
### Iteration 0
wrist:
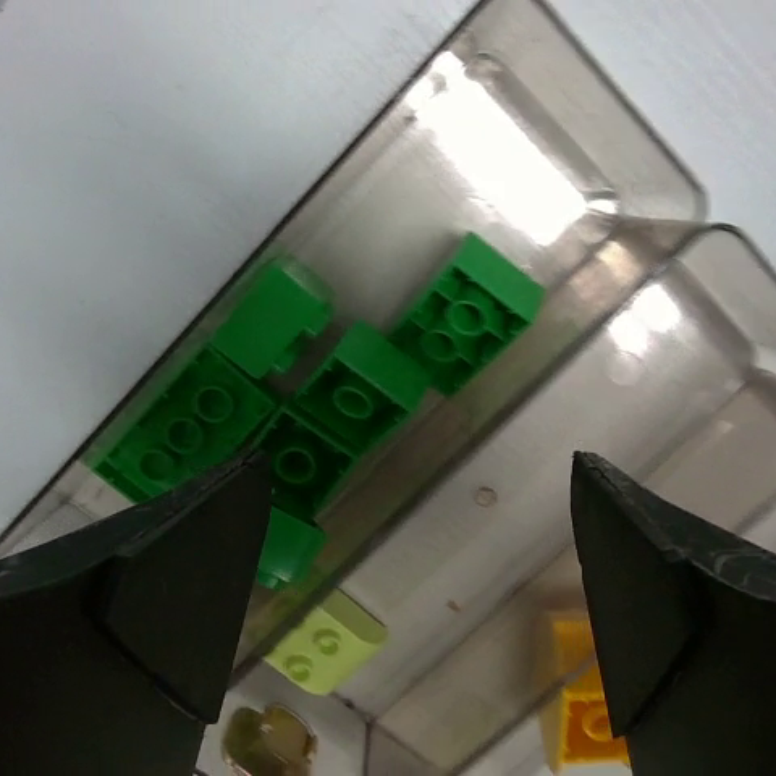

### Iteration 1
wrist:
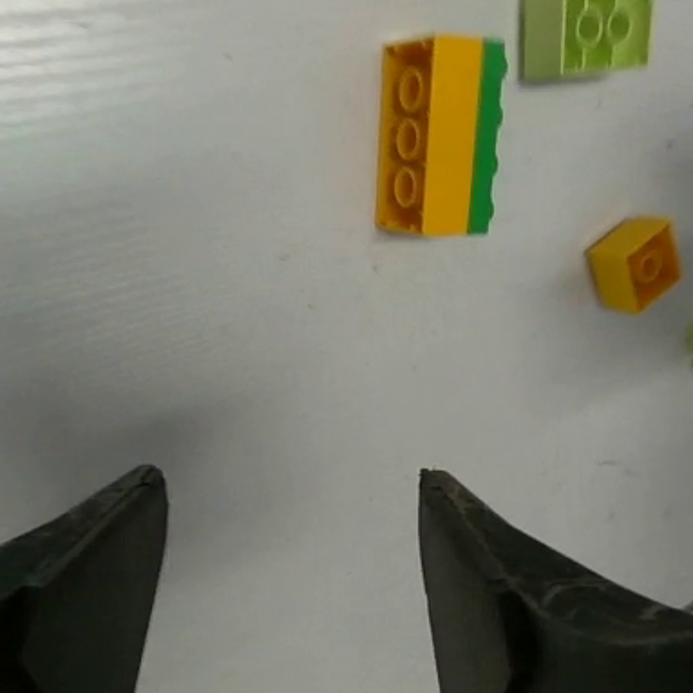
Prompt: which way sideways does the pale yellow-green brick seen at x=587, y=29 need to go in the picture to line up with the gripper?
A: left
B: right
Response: A

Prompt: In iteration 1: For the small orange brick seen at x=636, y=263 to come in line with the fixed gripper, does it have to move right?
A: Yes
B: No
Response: B

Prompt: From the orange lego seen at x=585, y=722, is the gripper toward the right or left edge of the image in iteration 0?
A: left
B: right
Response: A

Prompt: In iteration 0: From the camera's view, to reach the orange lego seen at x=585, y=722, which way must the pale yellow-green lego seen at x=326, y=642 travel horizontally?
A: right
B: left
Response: A

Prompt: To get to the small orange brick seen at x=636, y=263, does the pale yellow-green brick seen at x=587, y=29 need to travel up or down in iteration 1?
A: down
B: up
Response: A

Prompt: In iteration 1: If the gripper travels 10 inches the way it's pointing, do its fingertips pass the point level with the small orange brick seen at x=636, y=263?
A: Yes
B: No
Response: A

